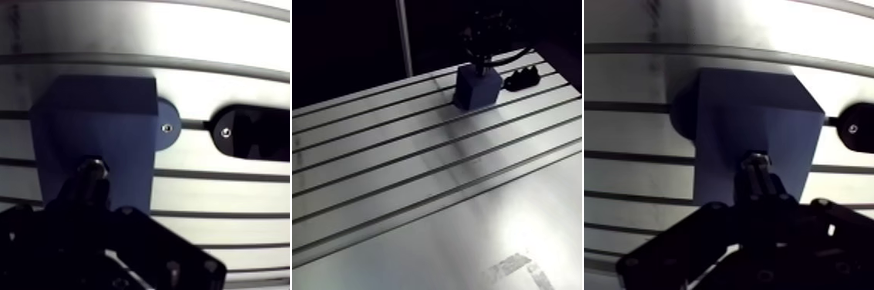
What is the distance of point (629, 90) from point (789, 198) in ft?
0.506

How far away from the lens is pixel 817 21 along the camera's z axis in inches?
8.00

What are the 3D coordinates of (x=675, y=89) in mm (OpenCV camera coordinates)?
(-42, -44, 226)

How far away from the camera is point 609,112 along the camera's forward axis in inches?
9.17

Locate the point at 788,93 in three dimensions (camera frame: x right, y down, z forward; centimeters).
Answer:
(3.9, -3.3, 18.6)

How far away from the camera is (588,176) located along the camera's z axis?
0.874 feet

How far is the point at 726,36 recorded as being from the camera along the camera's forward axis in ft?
0.678

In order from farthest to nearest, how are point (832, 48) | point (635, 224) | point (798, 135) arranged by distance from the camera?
point (635, 224) > point (832, 48) > point (798, 135)

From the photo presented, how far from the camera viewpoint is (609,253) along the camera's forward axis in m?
0.333

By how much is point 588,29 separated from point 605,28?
15 millimetres

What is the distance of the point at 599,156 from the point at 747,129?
0.160m

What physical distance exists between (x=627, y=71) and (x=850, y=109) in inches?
7.40

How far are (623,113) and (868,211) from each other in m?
0.284

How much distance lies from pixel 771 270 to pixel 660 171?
19.9 cm

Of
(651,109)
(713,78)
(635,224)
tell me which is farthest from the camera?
(635,224)

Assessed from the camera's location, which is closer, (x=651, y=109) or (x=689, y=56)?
(x=689, y=56)

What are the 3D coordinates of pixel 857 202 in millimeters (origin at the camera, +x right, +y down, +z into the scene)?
(143, 63, 303)

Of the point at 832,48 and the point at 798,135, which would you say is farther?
the point at 832,48

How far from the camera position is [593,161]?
0.846 feet

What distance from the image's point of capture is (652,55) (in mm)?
211

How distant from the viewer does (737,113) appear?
6.43 inches

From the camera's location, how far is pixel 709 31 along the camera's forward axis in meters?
0.204

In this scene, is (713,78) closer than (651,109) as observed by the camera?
Yes
